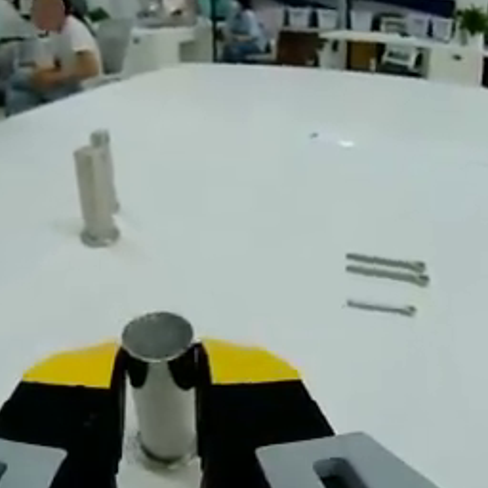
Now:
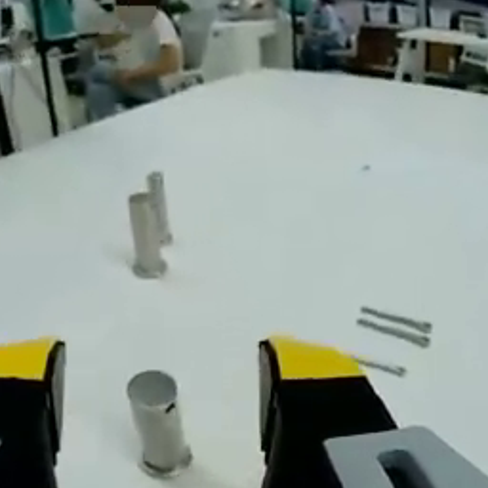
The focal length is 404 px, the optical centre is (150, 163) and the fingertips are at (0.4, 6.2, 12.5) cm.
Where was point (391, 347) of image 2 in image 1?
[388, 288]
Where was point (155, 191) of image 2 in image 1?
[102, 150]
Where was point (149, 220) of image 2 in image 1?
[99, 179]
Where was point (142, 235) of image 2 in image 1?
[90, 199]
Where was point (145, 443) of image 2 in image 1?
[144, 426]
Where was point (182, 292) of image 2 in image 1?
[138, 259]
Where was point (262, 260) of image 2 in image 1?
[222, 222]
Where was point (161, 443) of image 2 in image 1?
[164, 427]
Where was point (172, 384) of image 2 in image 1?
[187, 328]
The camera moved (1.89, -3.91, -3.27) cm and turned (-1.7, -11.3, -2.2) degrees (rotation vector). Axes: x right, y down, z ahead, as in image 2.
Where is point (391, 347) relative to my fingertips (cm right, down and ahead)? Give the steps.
In image 1: (388, 288)
Lens distortion: too large to triangulate
Depth by eye ≈ 19.6 cm
Right of the camera ≈ 14.7 cm
Down from the camera ≈ 11.2 cm
Offset = (right, down, depth) - fingertips = (14.7, 11.2, 19.6) - (0.4, 6.2, 12.5) = (14.3, 5.0, 7.1) cm
Would closing now pinch that exact spot? no
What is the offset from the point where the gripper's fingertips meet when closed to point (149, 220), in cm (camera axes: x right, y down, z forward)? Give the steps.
In image 1: (99, 179)
Lens distortion: small
With the camera's turn undone = (99, 179) rotated by (1.7, 11.3, 2.2) degrees = (179, 166)
Parallax in y = 166 - 220 = -54 px
Pixels from centre = 166 - 163 = 3 px
Depth = (focal length · move down - pixels from centre · move ahead) / parallax = (404 · (-3.91) - 3 · (-3.27)) / (-54) = (-1579.64 - (-9.81)) / (-54) = -1569.83 / (-54) = 29.1 cm
Right of the camera = (x - centre x) · depth / focal length = (149 - 150) · 29.1 / 404 = -0.1 cm
Down from the camera = (y - centre y) · depth / focal length = (220 - 163) · 29.1 / 404 = 4.1 cm
Offset = (right, down, depth) - fingertips = (-0.1, 4.1, 29.1) - (0.4, 6.2, 12.5) = (-0.5, -2.1, 16.6) cm
Would closing now pinch that exact spot? no
